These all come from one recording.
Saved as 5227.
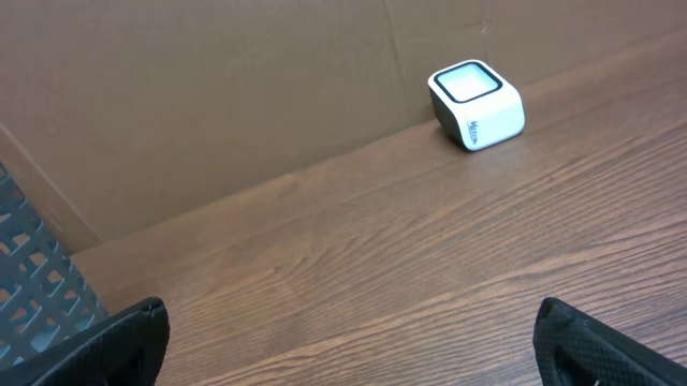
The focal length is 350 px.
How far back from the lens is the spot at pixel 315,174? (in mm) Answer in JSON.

{"estimate_mm": 587}

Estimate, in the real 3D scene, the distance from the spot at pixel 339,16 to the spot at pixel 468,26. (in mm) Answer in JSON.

{"estimate_mm": 209}

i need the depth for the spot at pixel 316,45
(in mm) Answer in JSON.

{"estimate_mm": 545}

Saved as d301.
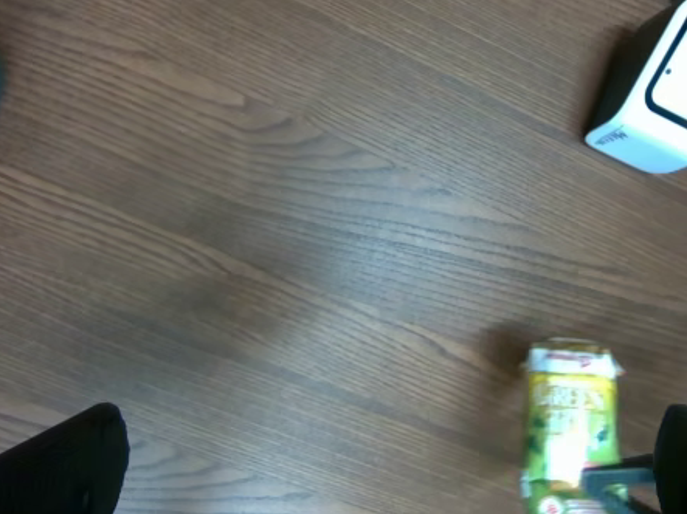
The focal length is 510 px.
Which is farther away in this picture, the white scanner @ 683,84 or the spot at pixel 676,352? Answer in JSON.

{"estimate": "spot at pixel 676,352"}

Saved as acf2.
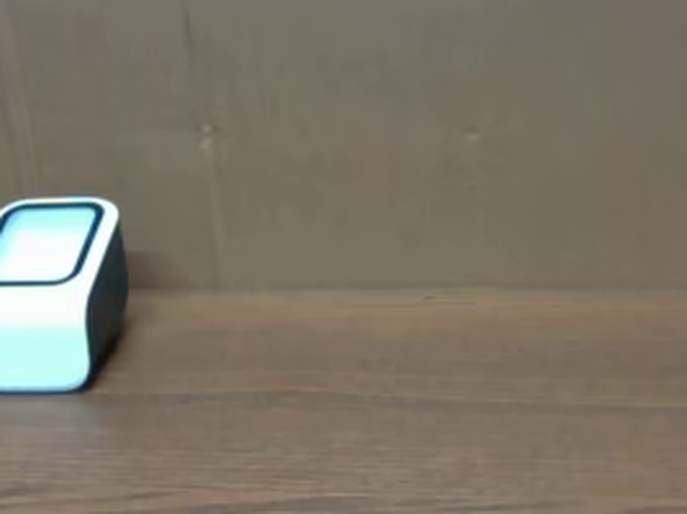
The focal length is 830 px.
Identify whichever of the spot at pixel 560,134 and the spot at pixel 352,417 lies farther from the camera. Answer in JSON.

{"estimate": "spot at pixel 560,134"}

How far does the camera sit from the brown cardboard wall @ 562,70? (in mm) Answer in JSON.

{"estimate_mm": 569}

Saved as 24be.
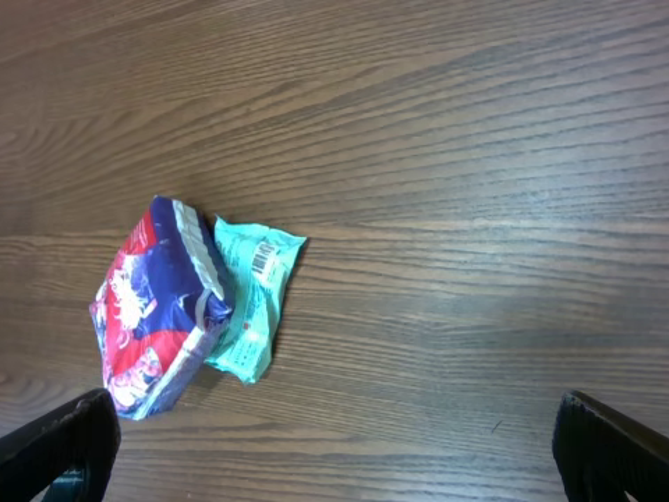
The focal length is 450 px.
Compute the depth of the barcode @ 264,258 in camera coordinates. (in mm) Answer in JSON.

{"estimate_mm": 357}

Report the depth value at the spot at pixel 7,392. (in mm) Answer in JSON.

{"estimate_mm": 523}

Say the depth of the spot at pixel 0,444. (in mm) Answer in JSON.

{"estimate_mm": 69}

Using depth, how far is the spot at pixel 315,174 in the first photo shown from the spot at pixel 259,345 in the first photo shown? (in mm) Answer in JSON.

{"estimate_mm": 323}

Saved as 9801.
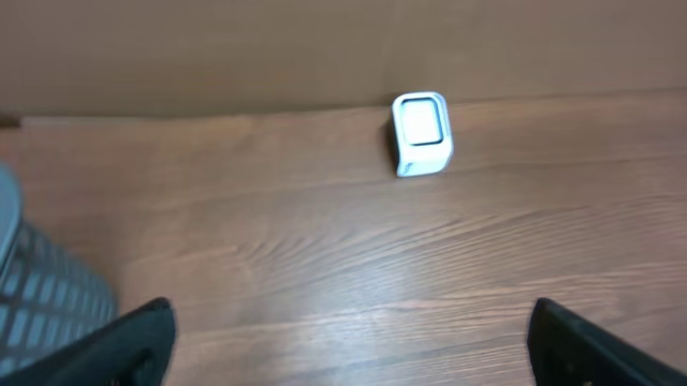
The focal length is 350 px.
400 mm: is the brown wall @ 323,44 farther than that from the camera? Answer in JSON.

{"estimate": true}

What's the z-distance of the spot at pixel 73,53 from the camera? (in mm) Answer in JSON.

{"estimate_mm": 501}

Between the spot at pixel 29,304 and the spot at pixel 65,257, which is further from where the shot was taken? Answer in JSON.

{"estimate": "spot at pixel 65,257"}

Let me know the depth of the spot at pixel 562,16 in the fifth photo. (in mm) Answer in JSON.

{"estimate_mm": 561}

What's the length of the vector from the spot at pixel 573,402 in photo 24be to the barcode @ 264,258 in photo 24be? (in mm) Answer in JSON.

{"estimate_mm": 288}

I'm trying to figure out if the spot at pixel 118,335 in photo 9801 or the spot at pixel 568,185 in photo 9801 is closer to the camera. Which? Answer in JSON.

{"estimate": "spot at pixel 118,335 in photo 9801"}

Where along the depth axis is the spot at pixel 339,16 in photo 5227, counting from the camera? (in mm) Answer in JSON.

{"estimate_mm": 528}

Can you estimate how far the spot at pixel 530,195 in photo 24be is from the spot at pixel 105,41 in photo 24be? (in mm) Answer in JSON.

{"estimate_mm": 443}

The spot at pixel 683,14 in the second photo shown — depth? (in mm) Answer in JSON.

{"estimate_mm": 358}

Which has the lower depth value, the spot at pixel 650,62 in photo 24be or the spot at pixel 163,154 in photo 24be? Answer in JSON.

{"estimate": "spot at pixel 650,62 in photo 24be"}

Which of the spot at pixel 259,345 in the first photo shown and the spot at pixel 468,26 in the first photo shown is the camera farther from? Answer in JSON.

{"estimate": "spot at pixel 468,26 in the first photo shown"}

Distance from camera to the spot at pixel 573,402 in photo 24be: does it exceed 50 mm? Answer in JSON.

{"estimate": true}

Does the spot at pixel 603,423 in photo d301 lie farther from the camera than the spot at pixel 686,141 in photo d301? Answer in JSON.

{"estimate": false}

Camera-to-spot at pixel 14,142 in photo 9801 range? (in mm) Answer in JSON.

{"estimate_mm": 573}

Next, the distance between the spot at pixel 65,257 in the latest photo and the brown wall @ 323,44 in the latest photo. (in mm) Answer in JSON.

{"estimate_mm": 437}

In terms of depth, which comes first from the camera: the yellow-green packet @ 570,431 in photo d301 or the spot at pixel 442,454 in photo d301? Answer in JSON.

{"estimate": "yellow-green packet @ 570,431 in photo d301"}

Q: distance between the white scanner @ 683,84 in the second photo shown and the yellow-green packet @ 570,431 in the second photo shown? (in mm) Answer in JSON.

{"estimate_mm": 283}

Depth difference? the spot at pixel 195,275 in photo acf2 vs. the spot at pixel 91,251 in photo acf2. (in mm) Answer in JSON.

{"estimate_mm": 125}

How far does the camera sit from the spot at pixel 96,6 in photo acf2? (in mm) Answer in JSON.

{"estimate_mm": 594}

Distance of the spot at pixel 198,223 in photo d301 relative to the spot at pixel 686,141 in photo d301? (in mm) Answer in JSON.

{"estimate_mm": 399}

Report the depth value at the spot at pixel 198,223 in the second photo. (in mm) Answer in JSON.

{"estimate_mm": 409}

